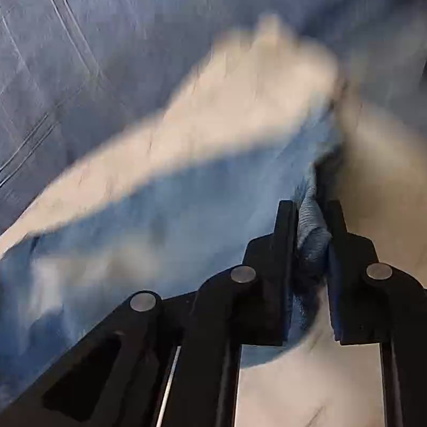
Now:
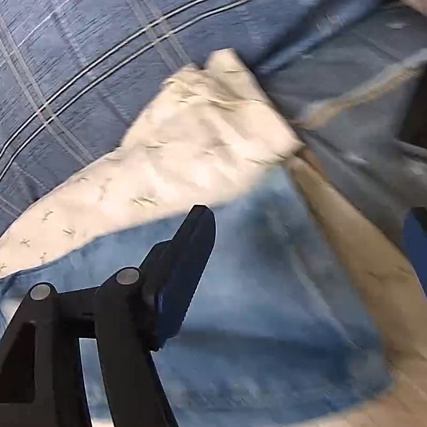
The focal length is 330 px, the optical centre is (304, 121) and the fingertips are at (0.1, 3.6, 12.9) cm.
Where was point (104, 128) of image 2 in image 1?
[151, 90]
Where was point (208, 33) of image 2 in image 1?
[254, 10]
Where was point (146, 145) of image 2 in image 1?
[196, 100]
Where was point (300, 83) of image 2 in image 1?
[337, 50]
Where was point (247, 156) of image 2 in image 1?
[297, 101]
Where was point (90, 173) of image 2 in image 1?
[137, 130]
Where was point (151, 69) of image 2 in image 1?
[201, 39]
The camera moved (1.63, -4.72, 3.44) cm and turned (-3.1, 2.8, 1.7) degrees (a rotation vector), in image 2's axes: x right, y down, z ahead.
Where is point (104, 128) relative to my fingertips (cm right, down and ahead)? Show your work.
In image 1: (151, 90)
Lens distortion: too large to triangulate
Estimated depth ≈ 27.9 cm
Right of the camera ≈ -19.5 cm
Down from the camera ≈ 0.7 cm
From the fingertips = (right, down, depth) - fingertips = (-19.5, 0.7, 27.9) - (0.1, 3.6, 12.9) = (-19.6, -2.9, 15.0) cm
Between the fingers? no
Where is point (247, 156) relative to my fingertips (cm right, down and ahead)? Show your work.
In image 1: (297, 101)
Lens distortion: small
Without the rotation = (297, 101) rotated by (3.1, -2.8, -1.7) degrees = (280, 83)
Disparity in y = 83 - 156 = -73 px
Pixels from centre = 83 - 121 = -38 px
Depth = (focal length · move down - pixels from centre · move ahead) / disparity = (330 · (-4.72) - (-38) · 3.44) / (-73) = (-1557.6 - (-130.72)) / (-73) = -1426.88 / (-73) = 19.5 cm
Right of the camera = (x - centre x) · depth / focal length = (247 - 304) · 19.5 / 330 = -3.4 cm
Down from the camera = (y - centre y) · depth / focal length = (156 - 121) · 19.5 / 330 = 2.1 cm
From the fingertips = (right, down, depth) - fingertips = (-3.4, 2.1, 19.5) - (0.1, 3.6, 12.9) = (-3.5, -1.5, 6.6) cm
Between the fingers? no
